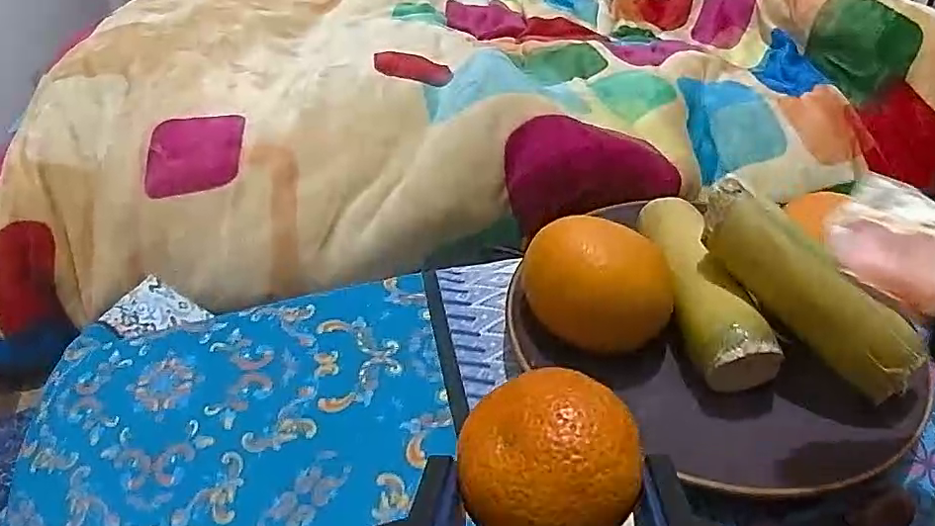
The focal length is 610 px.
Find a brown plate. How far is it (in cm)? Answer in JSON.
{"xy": [794, 438], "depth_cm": 22.3}
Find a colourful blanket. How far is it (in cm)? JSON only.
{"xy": [244, 143], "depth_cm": 43.8}
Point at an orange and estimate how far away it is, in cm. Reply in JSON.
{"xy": [547, 451], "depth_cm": 10.2}
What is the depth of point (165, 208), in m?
0.413
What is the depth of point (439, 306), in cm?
28.5
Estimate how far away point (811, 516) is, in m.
0.203
